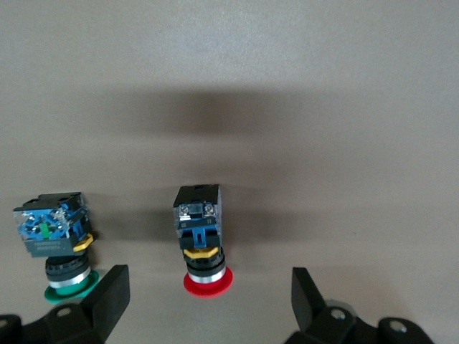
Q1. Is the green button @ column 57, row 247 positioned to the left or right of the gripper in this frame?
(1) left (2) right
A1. (1)

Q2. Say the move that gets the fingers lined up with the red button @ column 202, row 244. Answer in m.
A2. 0.009 metres left, 0.008 metres up

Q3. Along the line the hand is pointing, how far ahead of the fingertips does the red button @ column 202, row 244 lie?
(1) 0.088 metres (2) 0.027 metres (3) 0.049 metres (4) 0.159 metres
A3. (2)

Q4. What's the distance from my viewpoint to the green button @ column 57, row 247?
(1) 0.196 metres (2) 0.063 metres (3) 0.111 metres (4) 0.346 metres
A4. (1)

